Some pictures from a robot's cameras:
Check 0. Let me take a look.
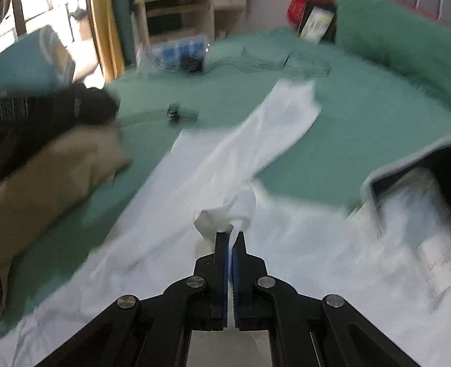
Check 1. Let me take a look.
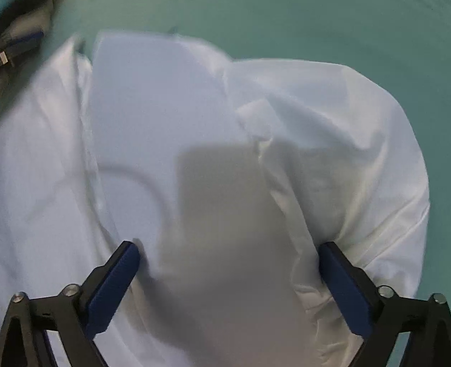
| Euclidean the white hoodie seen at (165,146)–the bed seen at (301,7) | 12.2 centimeters |
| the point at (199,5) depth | 11.5 centimeters |
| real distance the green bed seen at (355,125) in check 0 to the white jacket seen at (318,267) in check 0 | 27.9 centimeters |
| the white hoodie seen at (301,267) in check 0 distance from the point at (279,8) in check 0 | 183.5 centimeters |
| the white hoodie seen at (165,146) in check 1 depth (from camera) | 10.4 centimeters |
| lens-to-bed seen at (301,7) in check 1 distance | 10.1 centimeters |
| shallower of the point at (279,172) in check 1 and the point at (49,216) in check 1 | The point at (279,172) in check 1 |
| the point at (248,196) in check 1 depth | 9.4 centimeters |
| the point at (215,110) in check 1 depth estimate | 10.1 centimeters |
